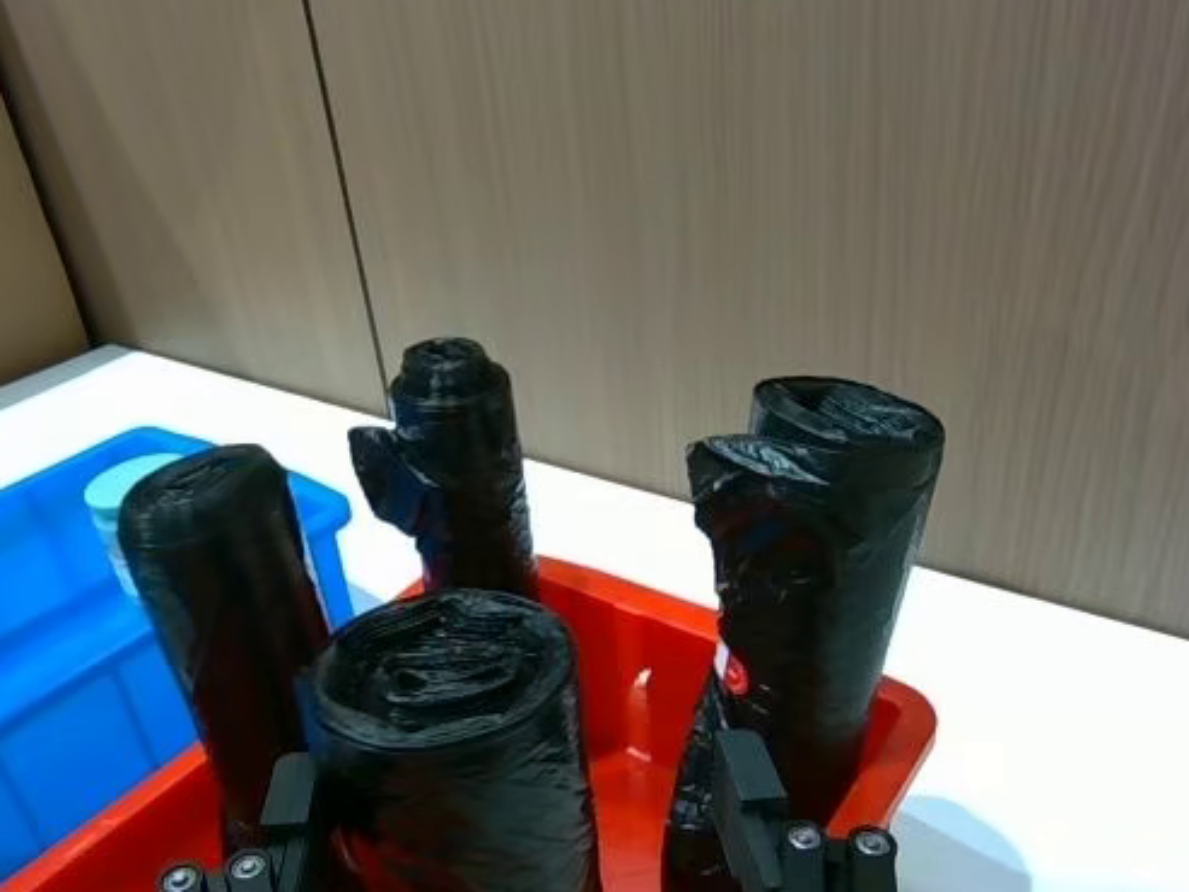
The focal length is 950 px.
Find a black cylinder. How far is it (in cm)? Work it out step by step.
Pixel: (444, 690)
Opposite edges: (341, 800), (585, 766)
Apparent size = √((585 - 341)² + (800 - 766)²) = 246 px
Actual size ≈ 4.4 cm
Distance = focal length × actual size / apparent size = 950 × 4.4 / 246 = 17.0 cm
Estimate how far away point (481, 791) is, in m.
0.151
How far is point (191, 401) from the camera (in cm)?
73.5
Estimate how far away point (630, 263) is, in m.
0.472
